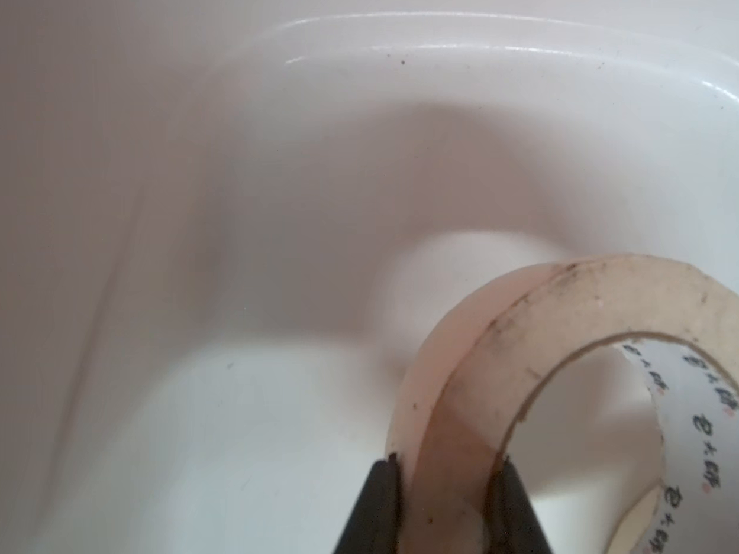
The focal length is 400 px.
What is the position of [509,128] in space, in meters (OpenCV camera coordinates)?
(0.062, -0.062, 0.165)

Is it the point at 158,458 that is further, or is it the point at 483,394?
the point at 158,458

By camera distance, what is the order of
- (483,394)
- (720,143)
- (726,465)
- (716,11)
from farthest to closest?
(720,143), (716,11), (726,465), (483,394)

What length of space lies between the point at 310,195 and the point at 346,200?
0.014 m

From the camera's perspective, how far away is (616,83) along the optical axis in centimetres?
16.3

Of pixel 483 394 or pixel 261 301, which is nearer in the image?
pixel 483 394

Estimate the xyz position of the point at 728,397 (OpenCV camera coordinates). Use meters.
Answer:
(0.089, 0.028, 0.086)

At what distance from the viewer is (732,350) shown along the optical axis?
0.081 m

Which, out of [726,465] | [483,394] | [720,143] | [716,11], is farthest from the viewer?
[720,143]

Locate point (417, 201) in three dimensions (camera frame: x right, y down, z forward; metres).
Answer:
(0.021, -0.030, 0.166)

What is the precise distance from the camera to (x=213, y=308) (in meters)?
0.167

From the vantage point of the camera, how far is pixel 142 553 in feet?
0.519

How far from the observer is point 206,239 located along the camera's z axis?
0.168 metres

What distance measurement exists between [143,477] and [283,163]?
118 millimetres

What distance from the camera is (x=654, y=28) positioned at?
14.9cm

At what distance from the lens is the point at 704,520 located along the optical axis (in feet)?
0.318

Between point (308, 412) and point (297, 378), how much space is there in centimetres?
1.3

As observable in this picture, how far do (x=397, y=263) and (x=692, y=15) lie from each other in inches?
6.21

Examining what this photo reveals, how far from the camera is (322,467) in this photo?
16.2 cm

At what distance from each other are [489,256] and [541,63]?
0.086 metres

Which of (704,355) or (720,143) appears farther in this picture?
(720,143)

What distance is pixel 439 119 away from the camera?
16.6cm

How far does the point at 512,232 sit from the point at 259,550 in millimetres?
151
